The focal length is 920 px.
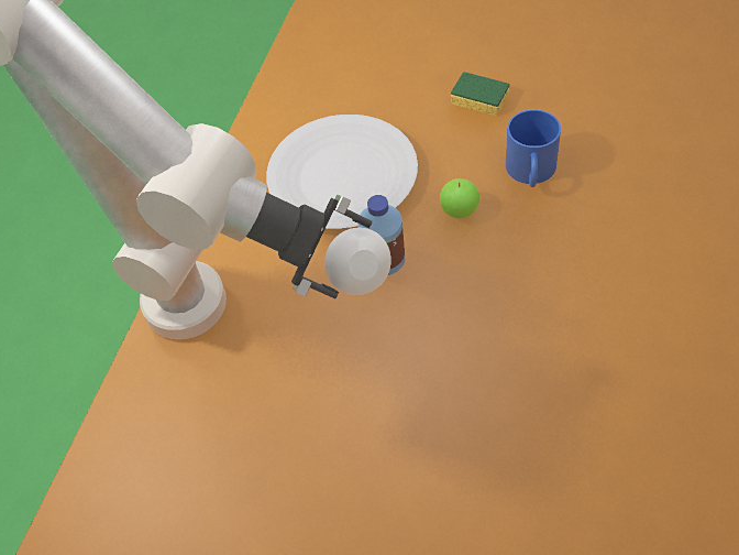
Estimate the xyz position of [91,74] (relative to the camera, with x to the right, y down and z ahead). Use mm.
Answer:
(-297, -217, 979)

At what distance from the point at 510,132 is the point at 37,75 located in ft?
2.535

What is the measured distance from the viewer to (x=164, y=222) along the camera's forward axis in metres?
1.036

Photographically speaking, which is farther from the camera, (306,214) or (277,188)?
(277,188)

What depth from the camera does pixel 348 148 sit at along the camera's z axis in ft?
5.169

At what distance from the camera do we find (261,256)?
1462 millimetres

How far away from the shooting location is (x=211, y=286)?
139.1 centimetres

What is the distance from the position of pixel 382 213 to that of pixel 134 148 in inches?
16.88

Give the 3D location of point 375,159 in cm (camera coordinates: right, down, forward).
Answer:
(1.0, -19.9, 155.5)

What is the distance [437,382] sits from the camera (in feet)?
4.283

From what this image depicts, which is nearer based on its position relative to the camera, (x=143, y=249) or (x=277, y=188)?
(x=143, y=249)

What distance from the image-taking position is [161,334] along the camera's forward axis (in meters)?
1.379

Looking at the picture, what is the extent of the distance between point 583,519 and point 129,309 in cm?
146.2

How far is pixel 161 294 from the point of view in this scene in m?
1.292

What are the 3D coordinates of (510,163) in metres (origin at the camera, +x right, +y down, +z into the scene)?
(0.226, -0.183, 1.490)

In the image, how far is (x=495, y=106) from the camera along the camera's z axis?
1.574 m

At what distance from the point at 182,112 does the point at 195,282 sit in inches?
58.91

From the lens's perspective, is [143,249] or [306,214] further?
[143,249]

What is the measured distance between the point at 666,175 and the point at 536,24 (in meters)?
0.418

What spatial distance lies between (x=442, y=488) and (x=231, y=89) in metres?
1.833

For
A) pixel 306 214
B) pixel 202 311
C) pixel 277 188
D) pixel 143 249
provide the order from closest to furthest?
pixel 306 214
pixel 143 249
pixel 202 311
pixel 277 188

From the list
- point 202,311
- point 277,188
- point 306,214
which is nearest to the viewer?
point 306,214

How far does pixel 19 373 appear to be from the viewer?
223.9 centimetres
